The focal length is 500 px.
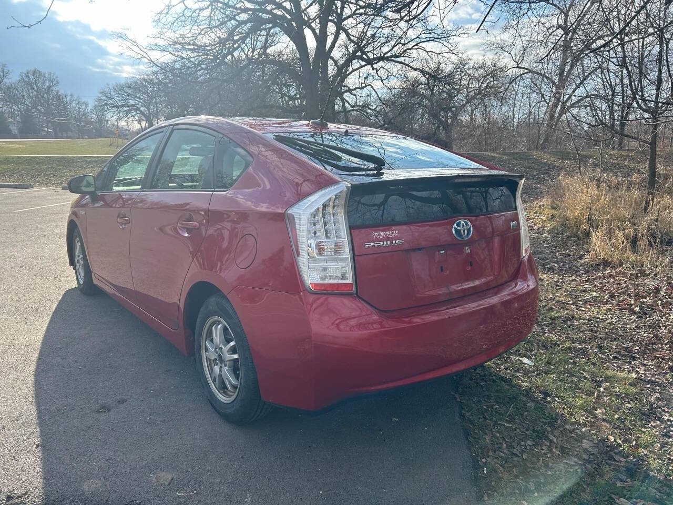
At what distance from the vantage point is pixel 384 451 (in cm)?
266

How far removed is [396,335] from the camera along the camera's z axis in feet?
7.54

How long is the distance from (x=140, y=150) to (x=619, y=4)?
525cm

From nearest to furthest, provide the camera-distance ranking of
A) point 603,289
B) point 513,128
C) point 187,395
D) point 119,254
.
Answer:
point 187,395 < point 119,254 < point 603,289 < point 513,128

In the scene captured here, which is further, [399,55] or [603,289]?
[399,55]

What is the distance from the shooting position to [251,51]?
16.0 meters

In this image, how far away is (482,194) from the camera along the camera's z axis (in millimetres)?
2771

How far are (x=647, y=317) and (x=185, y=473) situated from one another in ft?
12.7

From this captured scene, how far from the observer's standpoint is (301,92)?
1811 cm

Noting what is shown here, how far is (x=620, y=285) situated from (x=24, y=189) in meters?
19.2

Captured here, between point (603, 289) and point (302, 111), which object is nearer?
point (603, 289)

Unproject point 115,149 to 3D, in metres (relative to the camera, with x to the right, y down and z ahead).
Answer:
(-21.01, -9.84, 47.31)

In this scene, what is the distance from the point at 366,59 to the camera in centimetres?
1648

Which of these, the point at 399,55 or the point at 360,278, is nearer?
the point at 360,278

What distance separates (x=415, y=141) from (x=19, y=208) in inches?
455

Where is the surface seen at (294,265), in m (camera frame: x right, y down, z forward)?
(-0.19, 0.06, 2.30)

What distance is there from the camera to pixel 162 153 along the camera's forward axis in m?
3.70

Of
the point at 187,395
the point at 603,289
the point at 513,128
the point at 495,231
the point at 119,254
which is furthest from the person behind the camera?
the point at 513,128

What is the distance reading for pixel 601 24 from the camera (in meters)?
5.88

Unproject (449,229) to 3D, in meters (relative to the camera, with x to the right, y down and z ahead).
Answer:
(0.57, -0.12, 2.51)

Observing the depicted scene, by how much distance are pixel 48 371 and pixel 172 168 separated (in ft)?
5.49

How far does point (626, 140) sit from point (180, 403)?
12661 millimetres

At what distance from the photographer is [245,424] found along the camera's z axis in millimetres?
2836
